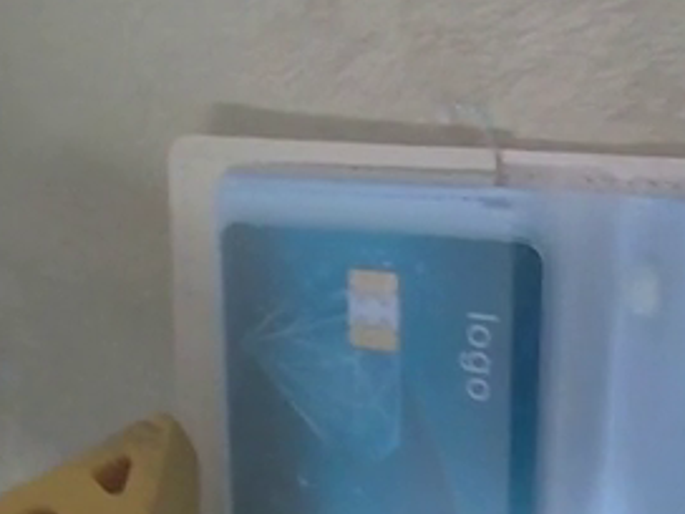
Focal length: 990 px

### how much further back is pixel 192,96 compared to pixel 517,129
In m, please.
0.042 m.

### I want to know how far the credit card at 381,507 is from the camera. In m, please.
0.141 m.

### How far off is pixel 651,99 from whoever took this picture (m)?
0.118 m.

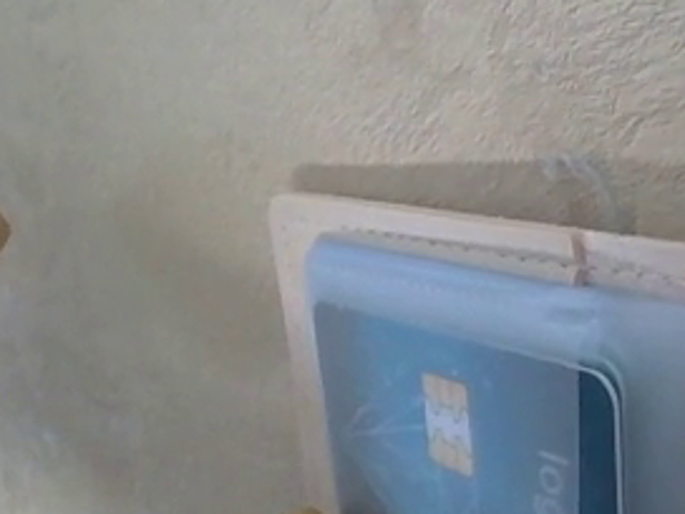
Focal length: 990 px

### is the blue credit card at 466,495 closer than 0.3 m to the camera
Yes.

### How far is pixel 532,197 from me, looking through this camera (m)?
0.110 m.

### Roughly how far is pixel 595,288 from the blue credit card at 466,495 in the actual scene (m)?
0.030 m.

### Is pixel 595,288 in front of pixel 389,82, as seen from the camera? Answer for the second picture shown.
Yes.

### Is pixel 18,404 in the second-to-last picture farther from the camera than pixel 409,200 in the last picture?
Yes.

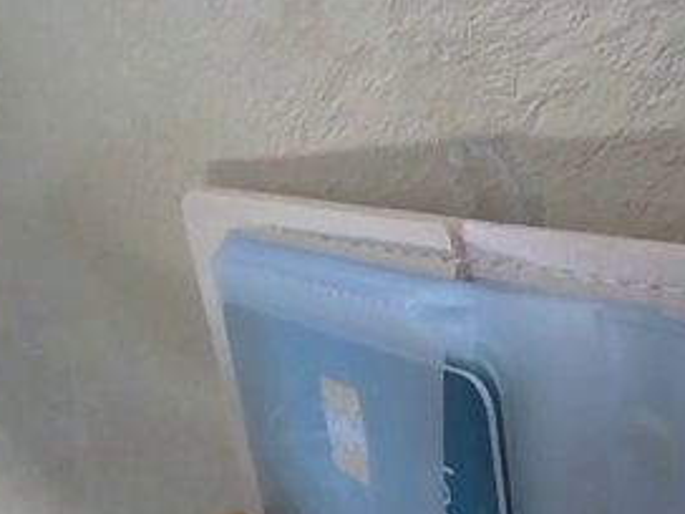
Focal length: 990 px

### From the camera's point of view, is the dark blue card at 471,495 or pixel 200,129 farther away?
Pixel 200,129.

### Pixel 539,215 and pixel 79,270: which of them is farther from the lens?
Pixel 79,270.

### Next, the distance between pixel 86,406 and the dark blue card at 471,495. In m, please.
0.113 m.

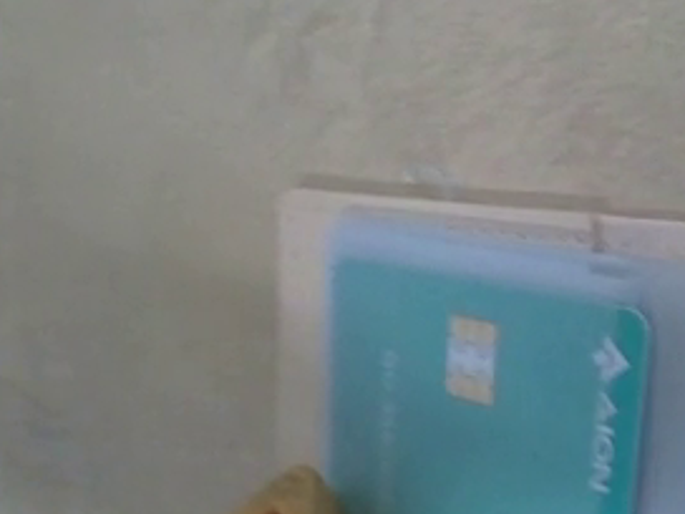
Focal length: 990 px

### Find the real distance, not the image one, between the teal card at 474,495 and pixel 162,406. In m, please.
0.084 m.

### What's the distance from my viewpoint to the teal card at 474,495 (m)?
0.134 m.

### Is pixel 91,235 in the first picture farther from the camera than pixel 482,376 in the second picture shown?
Yes.

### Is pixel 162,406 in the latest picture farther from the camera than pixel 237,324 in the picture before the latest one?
Yes.

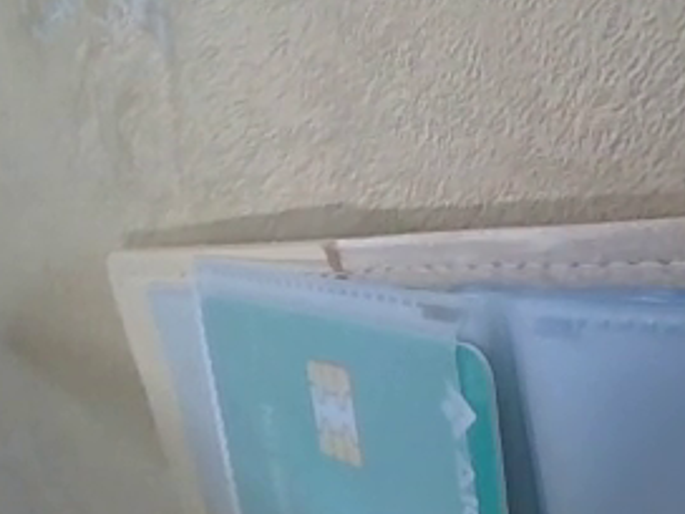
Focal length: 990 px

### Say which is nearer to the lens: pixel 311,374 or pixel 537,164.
Pixel 537,164.

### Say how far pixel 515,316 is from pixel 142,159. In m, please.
0.069 m.

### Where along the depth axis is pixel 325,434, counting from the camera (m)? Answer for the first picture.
0.146 m.

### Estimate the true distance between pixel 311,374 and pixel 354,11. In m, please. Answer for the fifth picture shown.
0.041 m.

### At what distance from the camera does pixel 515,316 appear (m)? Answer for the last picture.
0.090 m.

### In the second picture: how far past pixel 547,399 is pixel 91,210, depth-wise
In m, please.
0.098 m.

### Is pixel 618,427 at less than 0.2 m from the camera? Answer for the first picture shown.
Yes.

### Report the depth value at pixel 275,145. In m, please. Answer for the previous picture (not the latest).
0.165 m.

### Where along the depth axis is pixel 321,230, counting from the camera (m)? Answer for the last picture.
0.113 m.

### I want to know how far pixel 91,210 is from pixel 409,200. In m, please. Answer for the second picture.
0.088 m.

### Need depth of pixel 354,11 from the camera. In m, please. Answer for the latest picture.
0.098 m.

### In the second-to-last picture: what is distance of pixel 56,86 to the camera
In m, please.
0.214 m.

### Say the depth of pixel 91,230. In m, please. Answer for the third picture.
0.172 m.

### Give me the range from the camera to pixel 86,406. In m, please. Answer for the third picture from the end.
0.192 m.

